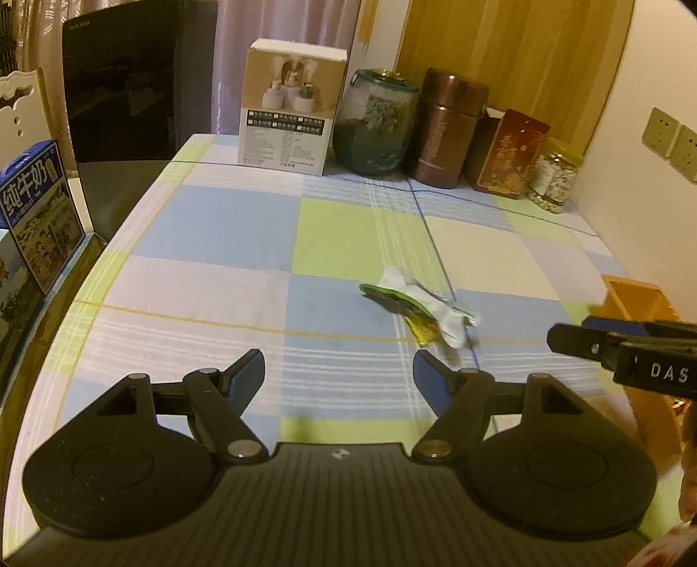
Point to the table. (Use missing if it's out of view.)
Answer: (227, 227)
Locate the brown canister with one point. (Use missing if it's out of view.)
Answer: (449, 129)
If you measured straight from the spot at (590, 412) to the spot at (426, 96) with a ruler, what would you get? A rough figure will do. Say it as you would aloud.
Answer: Five hundred ten millimetres
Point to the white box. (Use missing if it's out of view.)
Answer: (292, 105)
